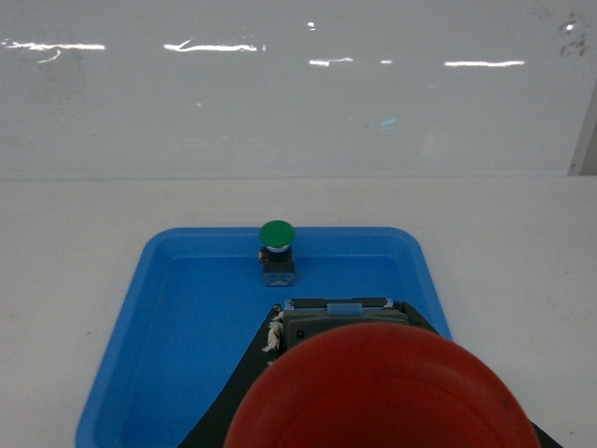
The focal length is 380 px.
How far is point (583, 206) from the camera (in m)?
0.575
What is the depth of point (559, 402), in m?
0.356
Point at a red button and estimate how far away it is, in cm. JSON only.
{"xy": [382, 386], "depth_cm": 6.4}
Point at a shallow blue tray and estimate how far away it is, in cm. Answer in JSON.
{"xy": [122, 374], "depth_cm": 34.3}
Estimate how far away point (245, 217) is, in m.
0.527
